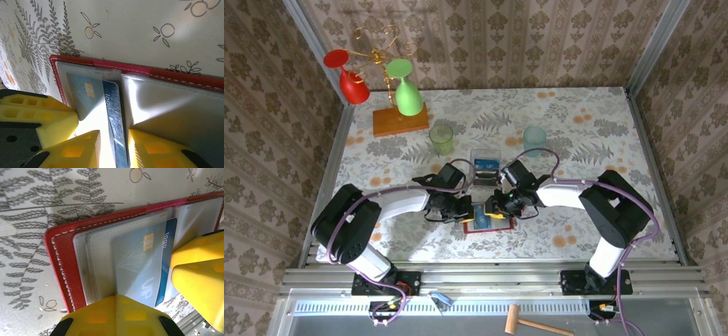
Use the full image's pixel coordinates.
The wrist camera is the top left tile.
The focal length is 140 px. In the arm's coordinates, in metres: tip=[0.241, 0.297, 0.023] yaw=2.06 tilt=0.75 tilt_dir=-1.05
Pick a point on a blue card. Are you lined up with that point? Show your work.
Blue card: pixel (114, 115)
Going straight down, the gripper lands at: (119, 131)
Error right in the image ~ -0.005 m
Error up in the image ~ 0.012 m
Image right, in the arm's axes = (cos(yaw), sin(yaw)) = (cos(2.06), sin(2.06)) = (-0.470, 0.883)
Image up, in the arm's axes = (-sin(yaw), cos(yaw)) = (-0.883, -0.470)
Move = error right * image right + error up * image up = -0.005 * (-0.470, 0.883) + 0.012 * (-0.883, -0.470) = (-0.008, -0.010) m
Goal = tip + move = (0.241, 0.297) + (-0.008, -0.010) = (0.233, 0.287) m
Length of the move = sqrt((-0.008)**2 + (-0.010)**2) = 0.013 m
Lined up (within 0.02 m)? 0.013 < 0.02, so yes
